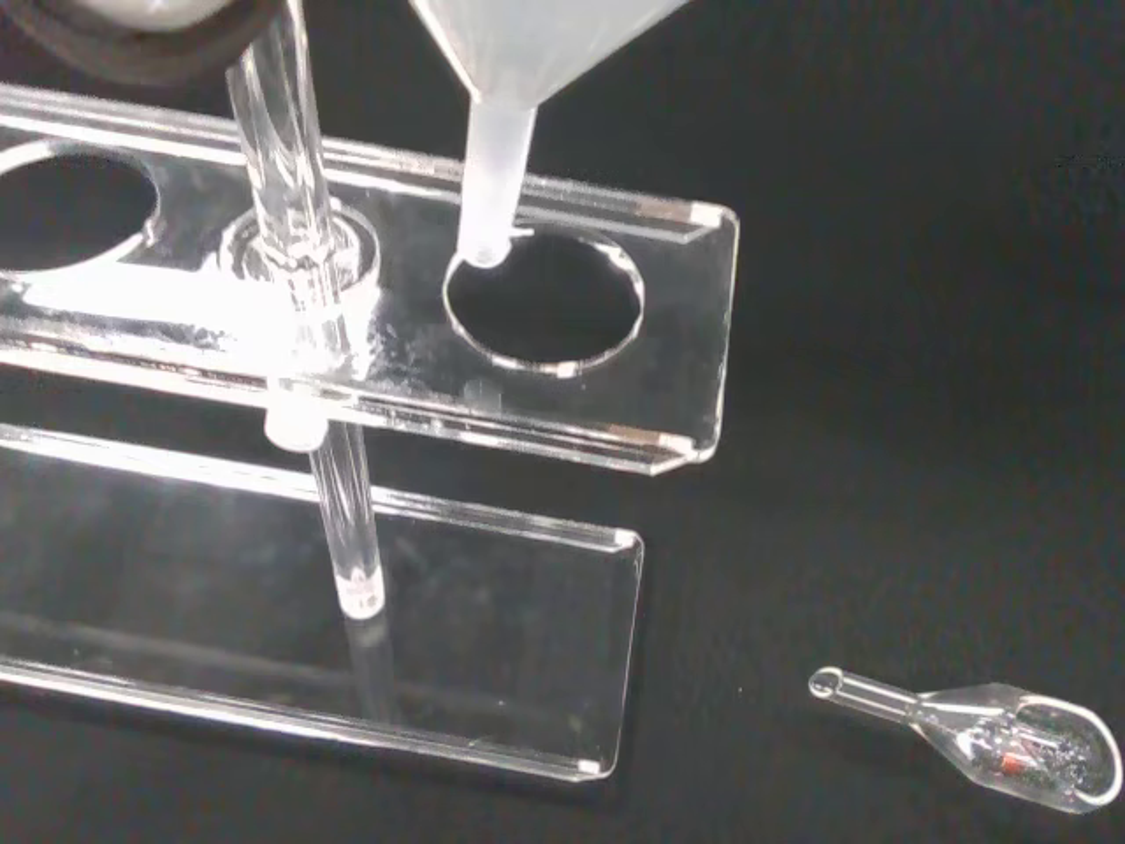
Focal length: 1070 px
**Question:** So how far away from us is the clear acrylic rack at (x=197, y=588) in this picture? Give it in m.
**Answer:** 0.395 m

